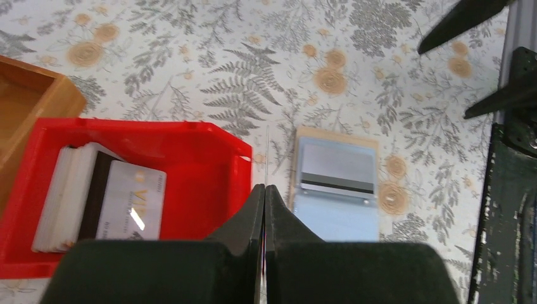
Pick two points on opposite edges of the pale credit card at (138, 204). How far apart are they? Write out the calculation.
Actual size ≈ 5.3 cm
Endpoints: (104, 199), (162, 209)
Size in the image = √((162 − 104)² + (209 − 199)²) = 59 px
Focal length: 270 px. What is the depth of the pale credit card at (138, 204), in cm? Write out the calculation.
Distance = focal length × actual size ÷ size in the image = 270 × 5.3 ÷ 59 = 24.3 cm
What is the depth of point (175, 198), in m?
0.283
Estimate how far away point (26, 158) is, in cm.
20.6
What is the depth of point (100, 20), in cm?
35.8
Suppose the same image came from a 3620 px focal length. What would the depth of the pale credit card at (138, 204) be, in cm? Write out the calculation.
Distance = focal length × actual size ÷ size in the image = 3620 × 5.3 ÷ 59 = 325.2 cm
